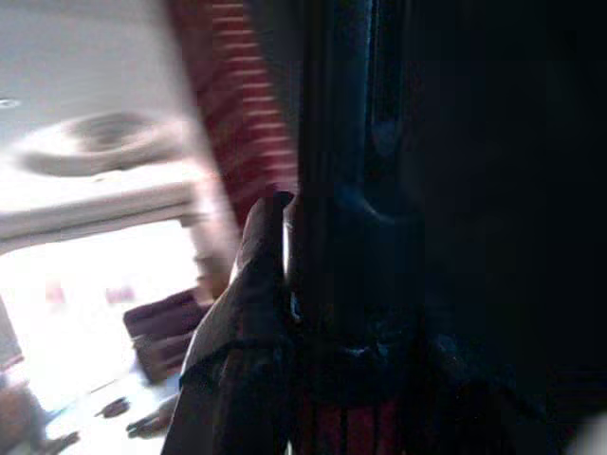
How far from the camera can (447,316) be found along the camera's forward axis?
0.064 meters

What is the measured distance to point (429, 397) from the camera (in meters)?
0.061

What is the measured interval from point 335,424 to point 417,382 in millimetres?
16

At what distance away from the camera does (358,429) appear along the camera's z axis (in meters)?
0.066

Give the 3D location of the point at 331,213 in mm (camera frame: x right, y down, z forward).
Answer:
(4, -2, 59)

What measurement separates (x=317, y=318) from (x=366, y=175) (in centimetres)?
2.4

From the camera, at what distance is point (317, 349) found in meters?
0.063

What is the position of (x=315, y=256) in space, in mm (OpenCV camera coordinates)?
(1, 5, 61)

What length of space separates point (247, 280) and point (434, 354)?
3.2 cm

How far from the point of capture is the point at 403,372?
0.063m

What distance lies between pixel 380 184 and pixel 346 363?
0.029 meters

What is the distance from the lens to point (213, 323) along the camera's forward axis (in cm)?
6.0

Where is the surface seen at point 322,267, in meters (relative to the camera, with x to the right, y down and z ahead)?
(0.003, 0.007, 0.060)

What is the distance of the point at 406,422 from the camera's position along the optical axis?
67 mm

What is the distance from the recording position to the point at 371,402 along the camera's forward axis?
0.064 metres

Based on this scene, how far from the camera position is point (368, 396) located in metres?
0.064
